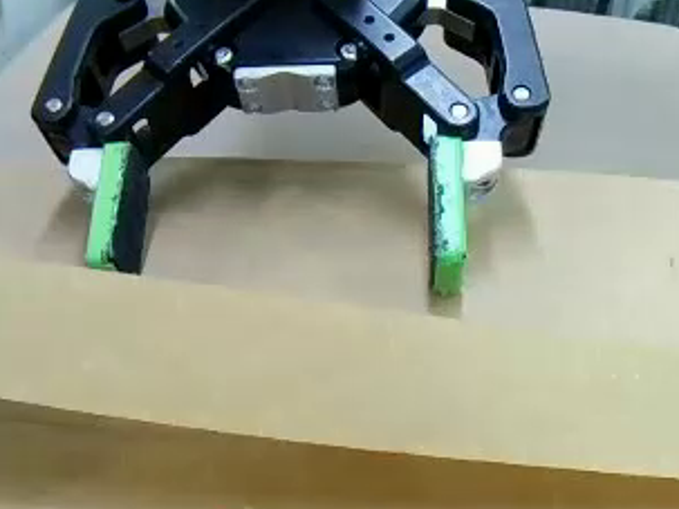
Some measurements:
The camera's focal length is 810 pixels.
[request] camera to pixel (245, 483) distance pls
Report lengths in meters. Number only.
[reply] 0.17
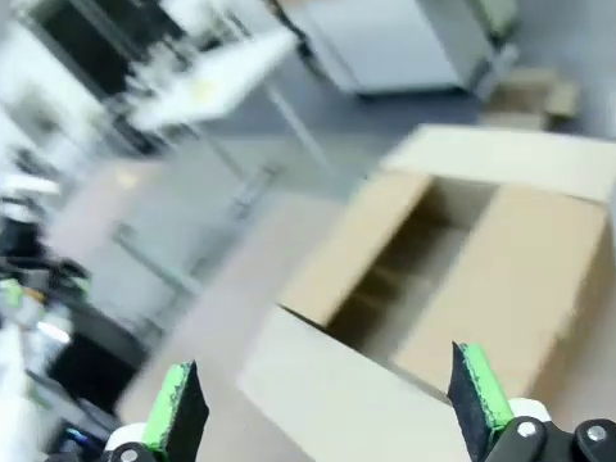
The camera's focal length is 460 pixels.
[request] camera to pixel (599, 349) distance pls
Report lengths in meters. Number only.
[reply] 0.42
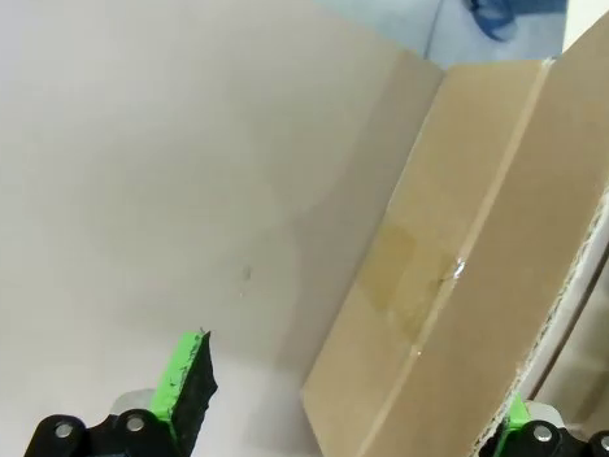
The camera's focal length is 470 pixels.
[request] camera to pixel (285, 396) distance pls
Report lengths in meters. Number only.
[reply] 0.32
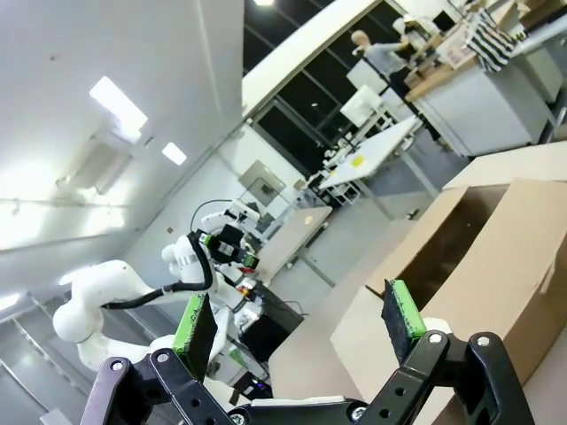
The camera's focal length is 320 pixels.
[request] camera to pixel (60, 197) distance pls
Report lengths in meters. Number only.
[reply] 2.21
